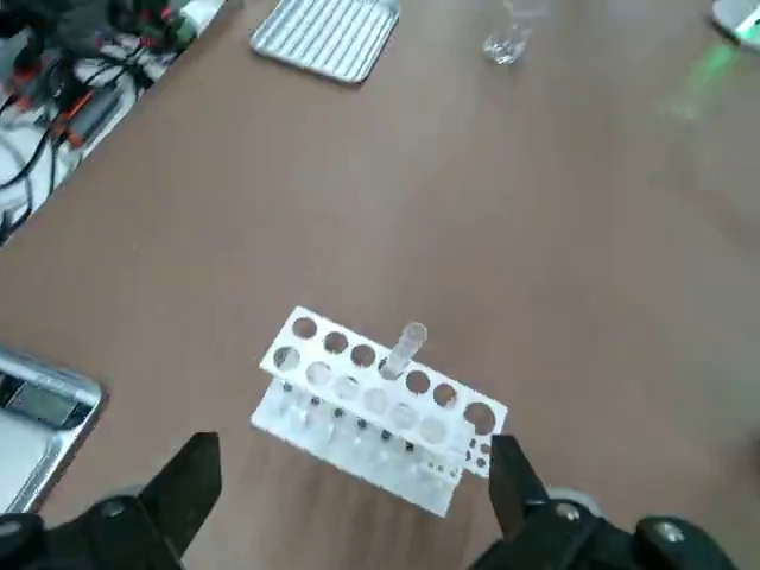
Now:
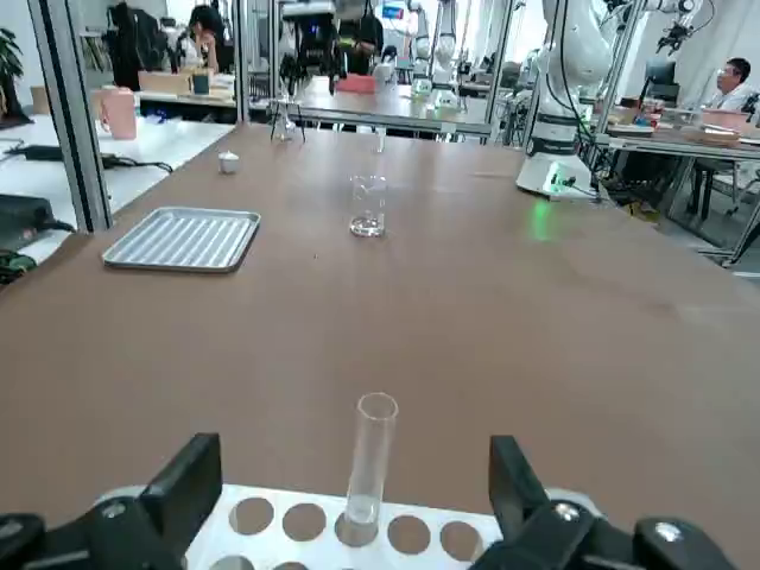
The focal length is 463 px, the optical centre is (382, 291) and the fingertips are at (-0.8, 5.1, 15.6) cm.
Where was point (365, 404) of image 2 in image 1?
[408, 329]
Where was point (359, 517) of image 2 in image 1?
[393, 365]
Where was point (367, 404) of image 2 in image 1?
[409, 329]
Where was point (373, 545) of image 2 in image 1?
[397, 381]
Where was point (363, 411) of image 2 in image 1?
[406, 332]
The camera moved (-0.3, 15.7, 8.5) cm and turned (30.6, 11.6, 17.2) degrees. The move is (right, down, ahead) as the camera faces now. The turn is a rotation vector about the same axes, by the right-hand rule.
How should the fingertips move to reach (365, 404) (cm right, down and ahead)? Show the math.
Match in image 1: (408, 329)
Lens distortion: small
With the camera's turn undone = (408, 329) rotated by (-30.6, -11.6, -17.2) degrees = (364, 620)
Shift in y = 620 - 404 = 216 px
Pixels from centre = 620 - 291 = 329 px
Depth = (focal length * move down - pixels from centre * move ahead) / shift = (463 * 15.7 - 329 * 8.5) / 216 = (7269.1 - 2796.5) / 216 = 4472.6 / 216 = 20.7 cm
Right of the camera = (x - centre x) * depth / focal length = (365 - 382) * 20.7 / 463 = -0.8 cm
Down from the camera = (y - centre y) * depth / focal length = (404 - 291) * 20.7 / 463 = 5.1 cm
Offset = (right, down, depth) - fingertips = (-0.8, 5.1, 20.7) - (-0.8, 5.1, 15.6) = (0.0, 0.0, 5.1) cm
Between the fingers? no
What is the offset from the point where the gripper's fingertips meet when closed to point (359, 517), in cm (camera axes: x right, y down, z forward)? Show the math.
Match in image 1: (393, 365)
Lens distortion: small
With the camera's turn undone = (393, 365) rotated by (-30.6, -11.6, -17.2) degrees = (360, 681)
Shift in y = 681 - 517 = 164 px
Pixels from centre = 681 - 291 = 390 px
Depth = (focal length * move down - pixels from centre * move ahead) / shift = (463 * 15.7 - 390 * 8.5) / 164 = (7269.1 - 3315) / 164 = 3954.1 / 164 = 24.1 cm
Right of the camera = (x - centre x) * depth / focal length = (359 - 382) * 24.1 / 463 = -1.2 cm
Down from the camera = (y - centre y) * depth / focal length = (517 - 291) * 24.1 / 463 = 11.8 cm
Offset = (right, down, depth) - fingertips = (-1.2, 11.8, 24.1) - (-0.8, 5.1, 15.6) = (-0.4, 6.7, 8.5) cm
Between the fingers? no
